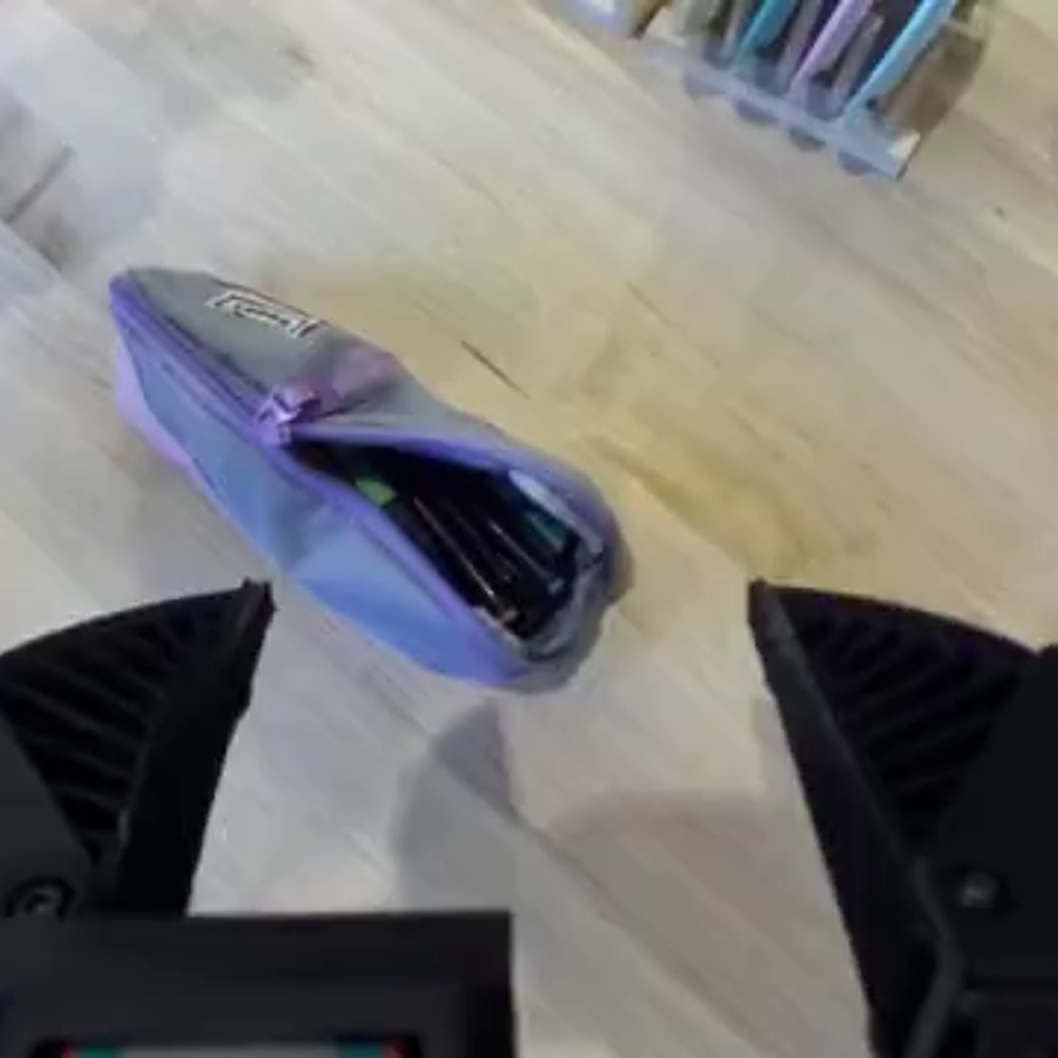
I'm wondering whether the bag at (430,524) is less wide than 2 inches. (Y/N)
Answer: N
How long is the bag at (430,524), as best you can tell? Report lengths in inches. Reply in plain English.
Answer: I'd put the bag at (430,524) at 8.2 inches.
